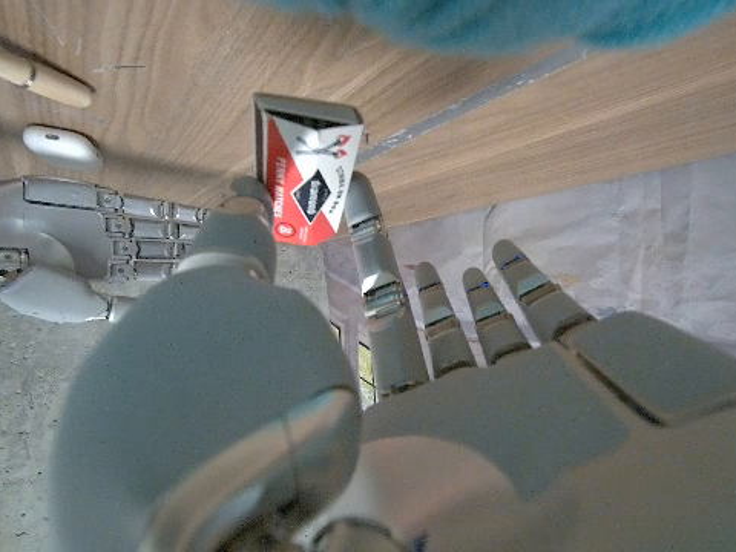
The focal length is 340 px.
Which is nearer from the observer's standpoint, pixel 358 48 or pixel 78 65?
pixel 358 48

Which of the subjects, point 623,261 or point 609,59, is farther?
point 623,261

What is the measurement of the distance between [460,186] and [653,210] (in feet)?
0.744

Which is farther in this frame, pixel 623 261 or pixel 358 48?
pixel 623 261

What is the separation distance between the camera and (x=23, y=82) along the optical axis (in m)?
0.248

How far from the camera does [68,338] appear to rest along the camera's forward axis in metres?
0.699

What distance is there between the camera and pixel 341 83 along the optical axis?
0.248m

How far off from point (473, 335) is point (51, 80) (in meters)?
0.516

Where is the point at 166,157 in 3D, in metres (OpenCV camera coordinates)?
(-0.212, -0.116, 0.397)

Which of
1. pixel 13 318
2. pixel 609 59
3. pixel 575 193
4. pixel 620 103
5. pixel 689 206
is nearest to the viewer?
pixel 609 59

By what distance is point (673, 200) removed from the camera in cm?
34.9

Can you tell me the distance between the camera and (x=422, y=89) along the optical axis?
248 mm

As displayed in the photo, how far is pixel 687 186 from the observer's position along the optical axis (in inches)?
13.40

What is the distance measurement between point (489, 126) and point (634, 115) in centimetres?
11.6

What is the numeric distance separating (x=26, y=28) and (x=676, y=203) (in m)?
0.552

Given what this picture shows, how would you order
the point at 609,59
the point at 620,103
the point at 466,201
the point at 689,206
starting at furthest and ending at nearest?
the point at 466,201, the point at 689,206, the point at 620,103, the point at 609,59

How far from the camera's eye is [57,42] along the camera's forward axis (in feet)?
0.752

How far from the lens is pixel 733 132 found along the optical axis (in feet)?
0.900

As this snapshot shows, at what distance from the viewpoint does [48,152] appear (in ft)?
1.128

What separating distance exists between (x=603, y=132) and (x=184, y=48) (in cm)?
32.9

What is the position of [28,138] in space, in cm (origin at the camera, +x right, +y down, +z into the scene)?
(-28.9, -10.8, 33.5)

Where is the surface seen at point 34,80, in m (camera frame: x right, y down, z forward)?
(-0.210, -0.114, 0.249)

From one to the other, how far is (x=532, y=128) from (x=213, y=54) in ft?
0.813
